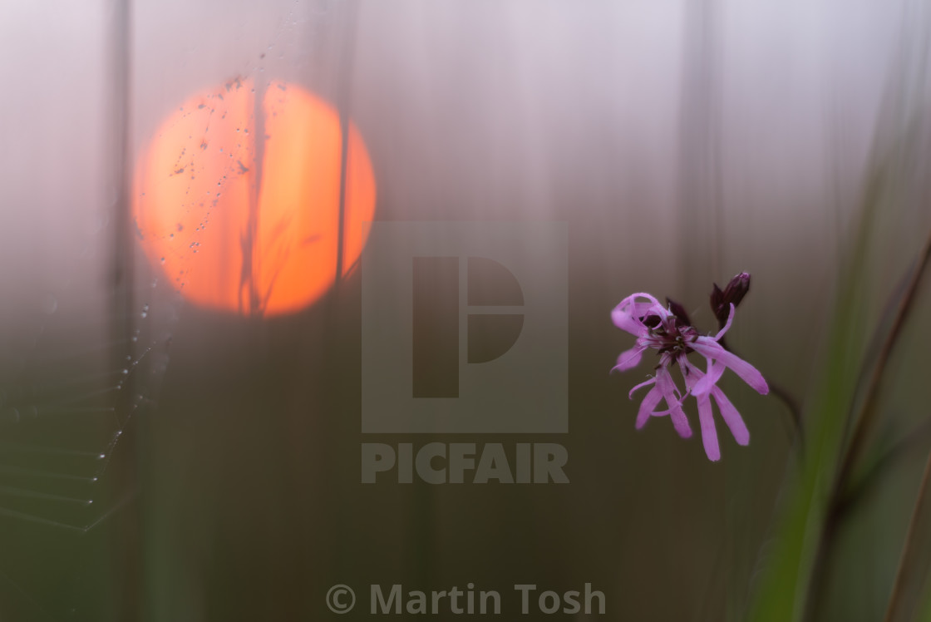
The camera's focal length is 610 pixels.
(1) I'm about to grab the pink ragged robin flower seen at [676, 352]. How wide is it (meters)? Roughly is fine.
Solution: About 0.03 m, judging by the image.
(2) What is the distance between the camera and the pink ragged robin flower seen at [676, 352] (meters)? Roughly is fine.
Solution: 0.10 m or so.
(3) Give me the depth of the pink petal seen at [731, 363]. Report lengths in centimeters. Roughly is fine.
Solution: Approximately 9 cm.
